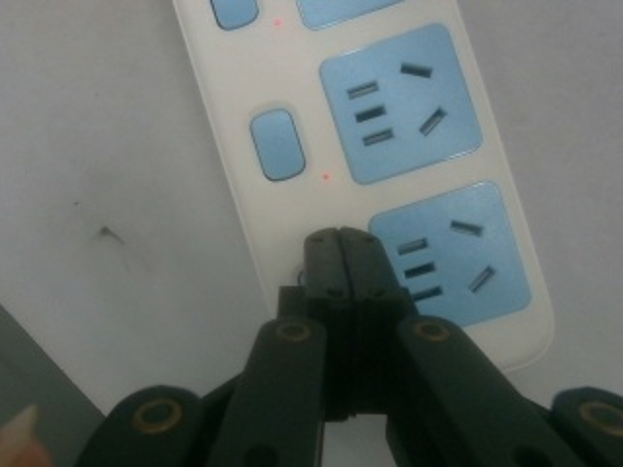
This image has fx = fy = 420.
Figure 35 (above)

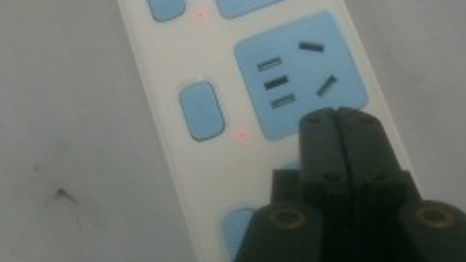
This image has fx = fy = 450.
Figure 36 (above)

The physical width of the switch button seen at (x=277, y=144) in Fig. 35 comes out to 1.1 cm.
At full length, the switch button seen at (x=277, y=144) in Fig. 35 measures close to 1.8 cm.
